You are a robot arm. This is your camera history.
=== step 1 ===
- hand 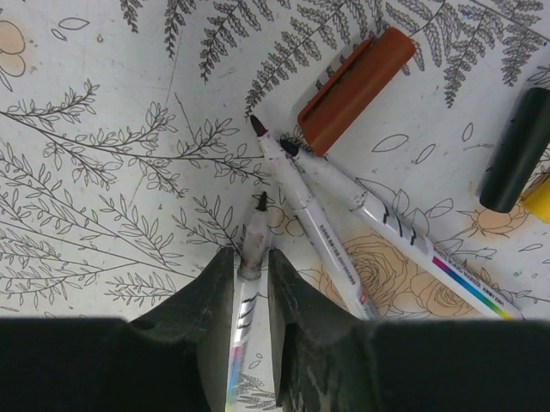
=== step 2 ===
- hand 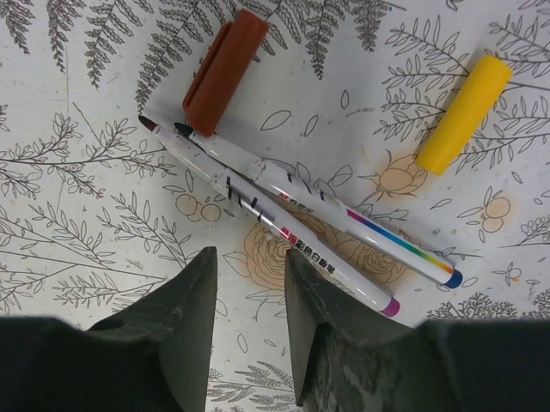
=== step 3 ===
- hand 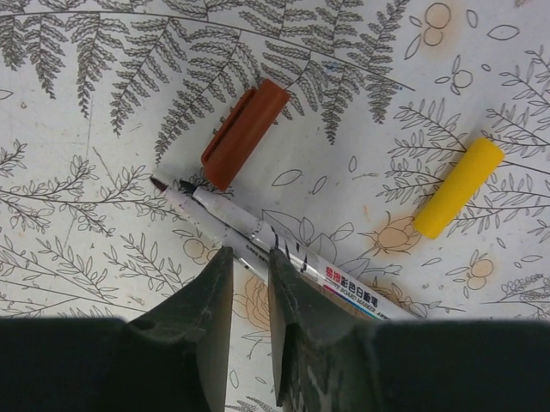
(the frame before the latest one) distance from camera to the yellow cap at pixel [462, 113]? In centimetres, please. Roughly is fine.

13 cm.

